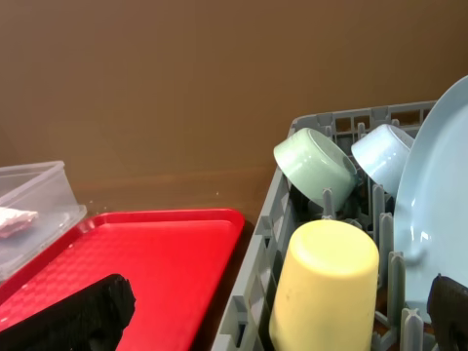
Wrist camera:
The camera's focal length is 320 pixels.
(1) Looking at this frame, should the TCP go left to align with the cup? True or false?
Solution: false
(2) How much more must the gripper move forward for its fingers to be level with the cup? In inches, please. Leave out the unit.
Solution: 2.5
